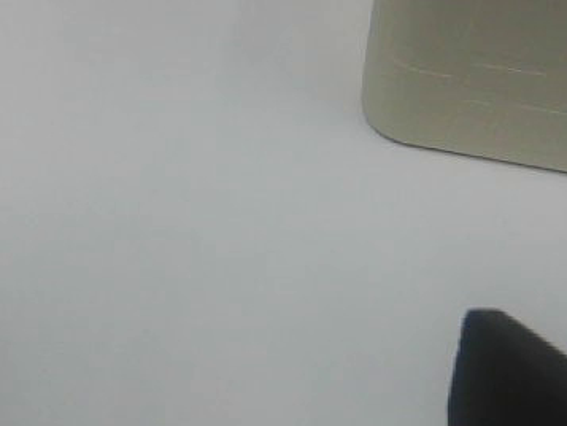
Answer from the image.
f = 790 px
Between the spot at x=278, y=27 and the bare white table at x=105, y=94, the distance is 132 mm.
Between the spot at x=23, y=73 and the spot at x=83, y=364, the lens is nearest to the spot at x=83, y=364.
The range from the camera to the bare white table at x=105, y=94 is 487 mm.
In this image, the depth of the spot at x=242, y=374 is roughly 389 mm.
The direct distance between the spot at x=23, y=73 and the spot at x=342, y=42 works out to 212 mm.
The spot at x=278, y=27 lies at roughly 540 mm from the camera.
From the camera's viewpoint, the farther of the spot at x=146, y=174 and the spot at x=342, y=42 is the spot at x=342, y=42.
